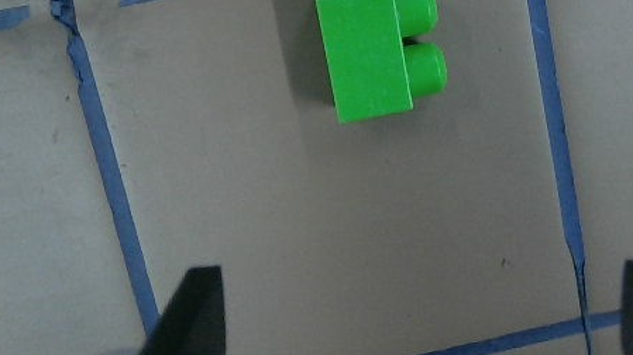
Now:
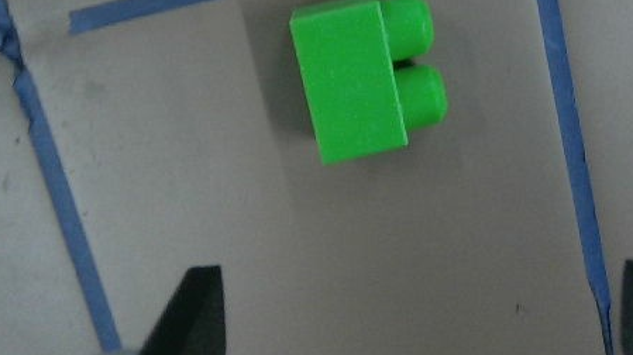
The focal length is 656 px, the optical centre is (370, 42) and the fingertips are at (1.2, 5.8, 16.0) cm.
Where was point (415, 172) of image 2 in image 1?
[417, 135]
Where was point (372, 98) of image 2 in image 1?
[383, 68]
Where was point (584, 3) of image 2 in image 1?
out of view
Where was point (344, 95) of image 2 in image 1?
[360, 64]
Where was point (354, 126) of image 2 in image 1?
[367, 91]
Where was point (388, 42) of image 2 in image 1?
[399, 21]
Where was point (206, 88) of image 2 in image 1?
[237, 57]
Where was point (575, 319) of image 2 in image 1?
[554, 274]
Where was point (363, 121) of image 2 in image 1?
[374, 88]
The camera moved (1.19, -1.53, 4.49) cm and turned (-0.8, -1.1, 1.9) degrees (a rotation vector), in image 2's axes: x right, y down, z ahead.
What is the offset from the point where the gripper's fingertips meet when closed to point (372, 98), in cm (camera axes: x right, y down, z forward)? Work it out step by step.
In image 1: (383, 68)
Lens distortion: small
Corrected for the turn = (383, 68) rotated by (0.8, 1.1, -1.9) degrees = (396, 58)
Disparity in y = 58 − 98 = -40 px
Pixels from centre = 58 − 42 = 16 px
Depth = (focal length × move down − pixels from centre × move ahead) / disparity = (656 × (-1.53) − 16 × 4.49) / (-40) = (-1003.68 − 71.84) / (-40) = -1075.52 / (-40) = 26.9 cm
Right of the camera = (x − centre x) × depth / focal length = (372 − 370) × 26.9 / 656 = 0.1 cm
Down from the camera = (y − centre y) × depth / focal length = (98 − 42) × 26.9 / 656 = 2.3 cm
Offset = (right, down, depth) − fingertips = (0.1, 2.3, 26.9) − (1.2, 5.8, 16.0) = (-1.1, -3.5, 10.9) cm
Would the fingertips close on that exact spot? no
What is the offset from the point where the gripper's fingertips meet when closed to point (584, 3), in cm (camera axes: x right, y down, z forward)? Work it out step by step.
In image 1: out of view, so can't triangulate
Depth ≈ 30.3 cm
Right of the camera = (x − centre x) × depth / focal length = (584 − 370) × 30.3 / 656 = 9.9 cm
Down from the camera = (y − centre y) × depth / focal length = (3 − 42) × 30.3 / 656 = -1.8 cm
Offset = (right, down, depth) − fingertips = (9.9, -1.8, 30.3) − (1.2, 5.8, 16.0) = (8.7, -7.6, 14.3) cm
Would the fingertips close on that exact spot? no
